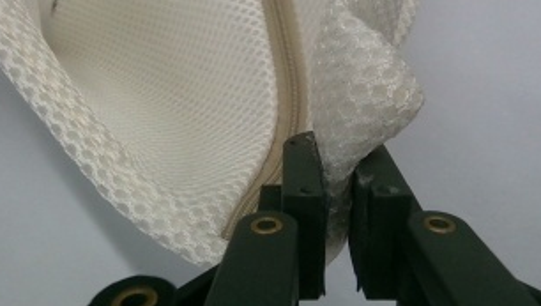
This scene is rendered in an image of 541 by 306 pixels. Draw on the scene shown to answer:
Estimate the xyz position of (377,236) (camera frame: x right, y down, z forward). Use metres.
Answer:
(0.021, 0.017, 0.075)

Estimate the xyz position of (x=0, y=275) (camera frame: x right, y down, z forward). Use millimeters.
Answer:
(-125, 57, 192)

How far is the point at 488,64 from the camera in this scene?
0.188 m

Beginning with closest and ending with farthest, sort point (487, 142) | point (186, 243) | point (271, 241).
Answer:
1. point (271, 241)
2. point (186, 243)
3. point (487, 142)

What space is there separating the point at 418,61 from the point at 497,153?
65mm

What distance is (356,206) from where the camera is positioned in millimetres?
84

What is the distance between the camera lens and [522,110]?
17.0cm

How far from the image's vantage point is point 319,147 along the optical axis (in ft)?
0.312

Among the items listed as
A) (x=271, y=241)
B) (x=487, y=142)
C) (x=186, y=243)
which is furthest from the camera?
(x=487, y=142)

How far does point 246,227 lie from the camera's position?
72 mm

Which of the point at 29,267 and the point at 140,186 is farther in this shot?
the point at 29,267

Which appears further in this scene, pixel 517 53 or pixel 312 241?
pixel 517 53

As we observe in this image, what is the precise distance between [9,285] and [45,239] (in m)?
0.023

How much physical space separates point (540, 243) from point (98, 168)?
0.160m

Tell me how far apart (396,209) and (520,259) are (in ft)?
0.333

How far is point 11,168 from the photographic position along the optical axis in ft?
0.741

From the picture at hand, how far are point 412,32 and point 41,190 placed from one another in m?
0.218

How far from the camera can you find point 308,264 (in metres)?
0.078

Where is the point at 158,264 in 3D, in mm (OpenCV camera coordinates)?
(-49, 49, 174)

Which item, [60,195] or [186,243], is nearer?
[186,243]

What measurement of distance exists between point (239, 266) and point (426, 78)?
0.544 ft

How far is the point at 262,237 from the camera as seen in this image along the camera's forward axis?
6.8cm

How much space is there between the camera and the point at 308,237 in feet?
0.253
